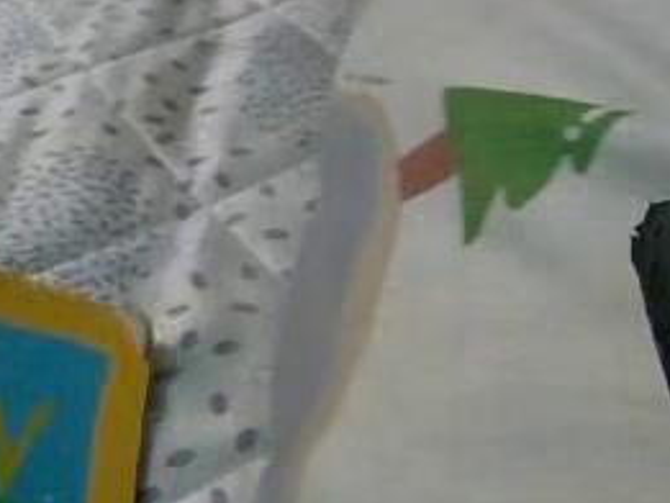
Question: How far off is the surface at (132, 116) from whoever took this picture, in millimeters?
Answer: About 434 mm.

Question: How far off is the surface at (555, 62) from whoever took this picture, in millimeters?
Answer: About 215 mm.

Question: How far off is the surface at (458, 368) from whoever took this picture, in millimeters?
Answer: About 187 mm.

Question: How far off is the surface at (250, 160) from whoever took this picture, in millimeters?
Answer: About 417 mm.

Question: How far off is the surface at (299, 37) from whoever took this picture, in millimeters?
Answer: About 480 mm.

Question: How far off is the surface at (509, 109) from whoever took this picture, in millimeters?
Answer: About 213 mm.

